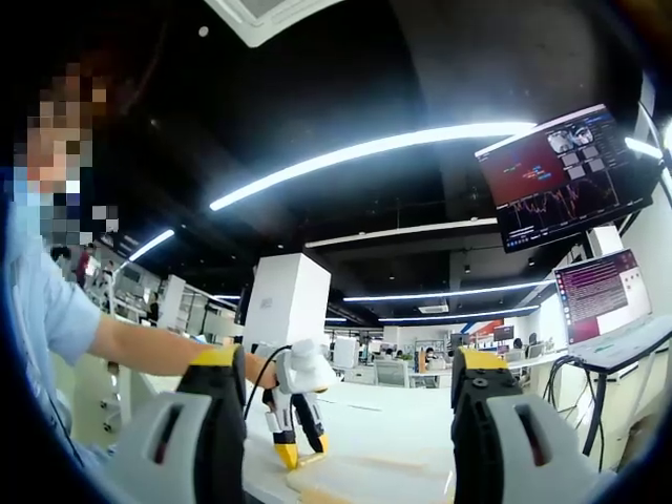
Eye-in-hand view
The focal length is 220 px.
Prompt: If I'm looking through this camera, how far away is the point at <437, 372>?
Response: Around 228 centimetres.

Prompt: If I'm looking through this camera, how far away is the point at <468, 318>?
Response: Around 529 centimetres.

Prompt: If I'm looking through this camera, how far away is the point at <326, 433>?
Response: Around 37 centimetres.

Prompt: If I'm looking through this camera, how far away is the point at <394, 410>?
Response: Around 60 centimetres.

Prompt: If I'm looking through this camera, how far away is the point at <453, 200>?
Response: Around 279 centimetres.

